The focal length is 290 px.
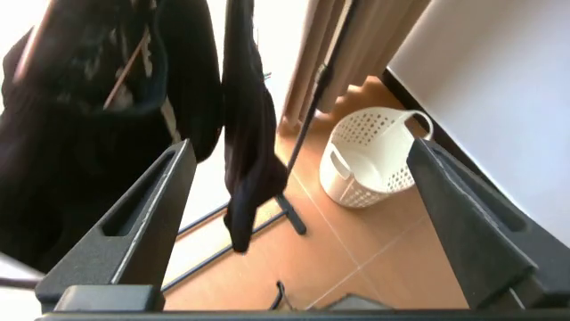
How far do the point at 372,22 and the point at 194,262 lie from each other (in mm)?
1170

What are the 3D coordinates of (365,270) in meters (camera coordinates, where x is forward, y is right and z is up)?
(1.288, 0.379, -0.490)

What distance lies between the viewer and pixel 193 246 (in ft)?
4.00

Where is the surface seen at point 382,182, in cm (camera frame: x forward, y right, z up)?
(147.6, 52.0, -10.7)

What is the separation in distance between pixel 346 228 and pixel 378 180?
0.31 meters

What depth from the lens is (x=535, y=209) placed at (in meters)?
1.36

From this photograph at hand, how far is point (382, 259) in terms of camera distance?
4.341ft

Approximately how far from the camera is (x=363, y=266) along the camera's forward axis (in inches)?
51.01

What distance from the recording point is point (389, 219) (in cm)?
141.7

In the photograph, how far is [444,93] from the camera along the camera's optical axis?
4.976 feet

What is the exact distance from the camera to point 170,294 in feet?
3.67

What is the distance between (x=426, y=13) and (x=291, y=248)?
131.6 centimetres

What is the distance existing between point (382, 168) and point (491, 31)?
29.58 inches

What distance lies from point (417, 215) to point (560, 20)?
93.8 centimetres

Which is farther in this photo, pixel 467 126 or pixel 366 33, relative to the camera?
pixel 467 126

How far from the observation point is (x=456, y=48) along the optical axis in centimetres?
137.0

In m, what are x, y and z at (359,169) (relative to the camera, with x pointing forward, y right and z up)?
(1.487, 0.403, -0.043)

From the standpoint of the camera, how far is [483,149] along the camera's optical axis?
143.2 centimetres

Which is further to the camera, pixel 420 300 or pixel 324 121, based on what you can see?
pixel 324 121

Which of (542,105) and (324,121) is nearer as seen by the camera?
(542,105)

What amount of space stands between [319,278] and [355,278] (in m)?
0.17
